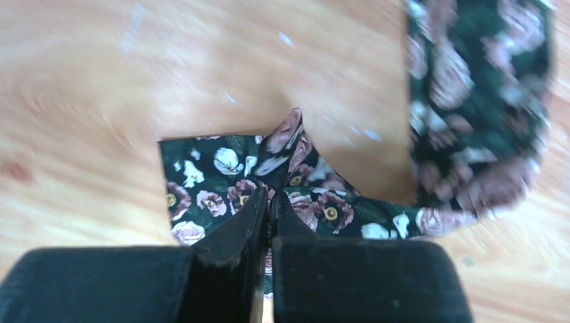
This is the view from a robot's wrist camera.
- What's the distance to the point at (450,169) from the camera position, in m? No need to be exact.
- 0.17 m.
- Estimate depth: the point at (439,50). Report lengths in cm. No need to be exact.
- I'd say 15 cm.
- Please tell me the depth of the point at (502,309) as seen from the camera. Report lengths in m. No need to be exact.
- Depth: 0.24 m.
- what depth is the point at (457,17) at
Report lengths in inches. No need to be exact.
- Estimated at 5 in.
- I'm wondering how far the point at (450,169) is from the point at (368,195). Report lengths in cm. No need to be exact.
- About 5 cm.
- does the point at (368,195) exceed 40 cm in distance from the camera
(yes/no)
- no
